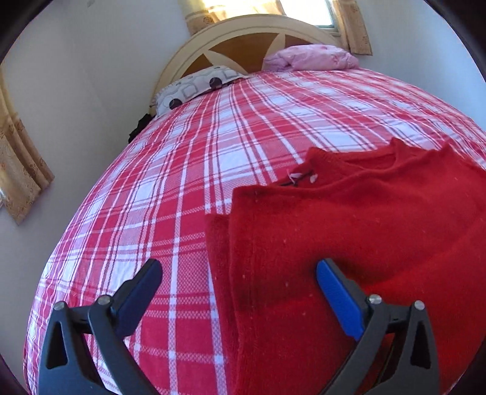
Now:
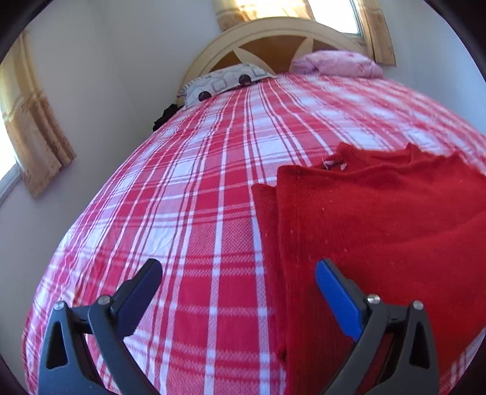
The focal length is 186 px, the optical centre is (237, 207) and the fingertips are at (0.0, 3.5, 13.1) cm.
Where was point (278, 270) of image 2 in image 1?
[230, 318]
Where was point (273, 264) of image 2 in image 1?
[225, 311]
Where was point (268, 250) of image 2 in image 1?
[219, 294]
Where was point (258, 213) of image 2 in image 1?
[209, 249]
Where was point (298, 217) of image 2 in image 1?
[253, 254]
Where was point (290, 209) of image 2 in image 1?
[244, 244]
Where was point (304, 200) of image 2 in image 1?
[262, 230]
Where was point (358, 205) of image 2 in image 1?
[331, 231]
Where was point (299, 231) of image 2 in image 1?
[253, 273]
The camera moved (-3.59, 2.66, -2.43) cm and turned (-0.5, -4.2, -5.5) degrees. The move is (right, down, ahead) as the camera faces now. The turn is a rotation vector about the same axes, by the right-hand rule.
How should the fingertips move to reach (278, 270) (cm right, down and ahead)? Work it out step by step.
Same point in image 1: (230, 318)
Lens distortion: too large to triangulate
Estimated depth ≈ 13.8 cm
Right of the camera ≈ 3.2 cm
Down from the camera ≈ 5.0 cm
Offset = (right, down, depth) − fingertips = (3.2, 5.0, 13.8) − (0.0, 3.5, 13.1) = (3.2, 1.5, 0.7) cm
Is that point where the fingertips would close? maybe
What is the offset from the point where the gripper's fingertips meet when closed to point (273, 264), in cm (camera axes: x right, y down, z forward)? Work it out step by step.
Same point in image 1: (225, 311)
Lens distortion: too large to triangulate
Estimated depth ≈ 14.3 cm
Right of the camera ≈ 2.9 cm
Down from the camera ≈ 4.6 cm
Offset = (right, down, depth) − fingertips = (2.9, 4.6, 14.3) − (0.0, 3.5, 13.1) = (2.9, 1.1, 1.2) cm
Is that point where the fingertips would close? maybe
